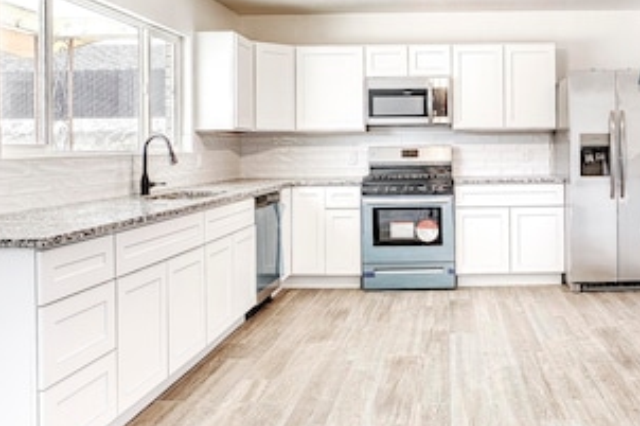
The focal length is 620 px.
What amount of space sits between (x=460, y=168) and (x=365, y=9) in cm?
171

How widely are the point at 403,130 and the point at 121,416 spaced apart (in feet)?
11.5

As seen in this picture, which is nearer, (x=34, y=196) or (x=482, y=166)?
(x=34, y=196)

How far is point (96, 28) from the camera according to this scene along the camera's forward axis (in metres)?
3.88

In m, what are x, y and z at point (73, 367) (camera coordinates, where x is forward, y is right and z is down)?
(2.54, -0.84, 0.52)

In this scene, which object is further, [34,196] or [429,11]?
[429,11]

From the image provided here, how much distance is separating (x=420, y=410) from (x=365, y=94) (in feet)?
10.3

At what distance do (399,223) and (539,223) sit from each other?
1.17 metres

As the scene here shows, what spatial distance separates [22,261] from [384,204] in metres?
3.22

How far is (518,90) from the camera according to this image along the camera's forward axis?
5113 mm

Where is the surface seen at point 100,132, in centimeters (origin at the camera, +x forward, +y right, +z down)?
(396, -125, -51)

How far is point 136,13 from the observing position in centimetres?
410

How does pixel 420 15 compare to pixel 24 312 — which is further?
pixel 420 15

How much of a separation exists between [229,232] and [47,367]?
1.76 meters

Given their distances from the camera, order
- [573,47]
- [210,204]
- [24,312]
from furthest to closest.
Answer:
[573,47]
[210,204]
[24,312]

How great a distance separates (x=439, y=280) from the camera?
5.15m

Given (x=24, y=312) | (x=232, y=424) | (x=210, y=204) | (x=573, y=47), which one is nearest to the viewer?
(x=24, y=312)

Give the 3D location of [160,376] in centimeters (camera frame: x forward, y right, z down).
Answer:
(321, -69, 72)

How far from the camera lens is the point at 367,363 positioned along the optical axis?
3.57 m

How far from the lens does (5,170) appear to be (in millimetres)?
3026

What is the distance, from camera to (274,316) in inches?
184

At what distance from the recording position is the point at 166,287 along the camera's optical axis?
10.6 feet

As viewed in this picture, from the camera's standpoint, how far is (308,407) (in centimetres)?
305
